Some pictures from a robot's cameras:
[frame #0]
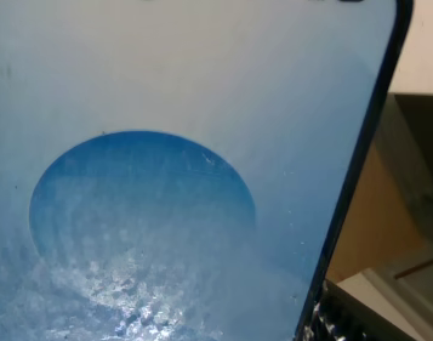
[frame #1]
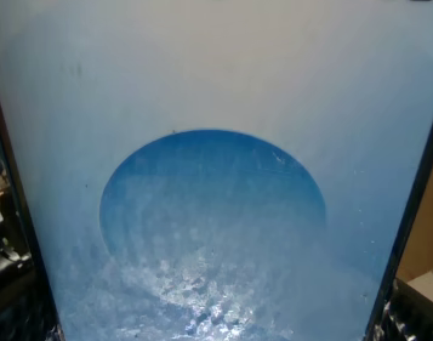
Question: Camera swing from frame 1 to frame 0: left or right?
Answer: right

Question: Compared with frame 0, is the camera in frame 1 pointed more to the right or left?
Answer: left

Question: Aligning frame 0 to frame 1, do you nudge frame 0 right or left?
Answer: right

